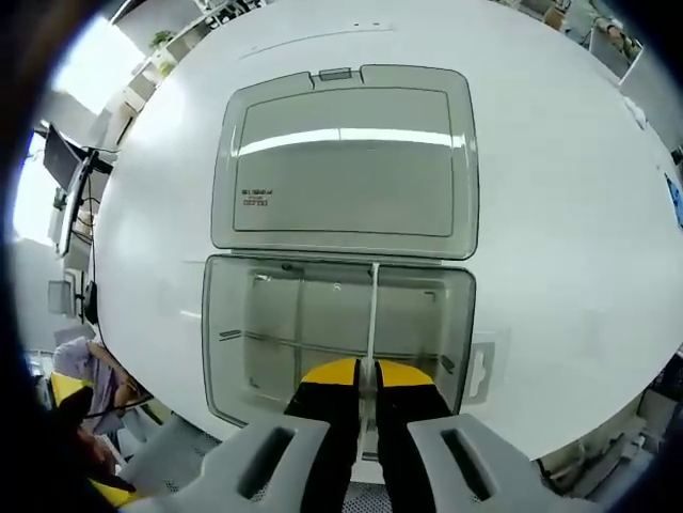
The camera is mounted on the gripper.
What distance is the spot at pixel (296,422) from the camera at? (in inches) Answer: 2 in
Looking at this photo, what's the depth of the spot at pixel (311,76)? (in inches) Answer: 4 in
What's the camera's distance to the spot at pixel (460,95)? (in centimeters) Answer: 10 cm
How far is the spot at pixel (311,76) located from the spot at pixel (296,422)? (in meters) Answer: 0.18 m
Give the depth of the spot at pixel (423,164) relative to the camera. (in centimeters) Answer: 11 cm
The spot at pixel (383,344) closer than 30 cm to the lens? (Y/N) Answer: Y
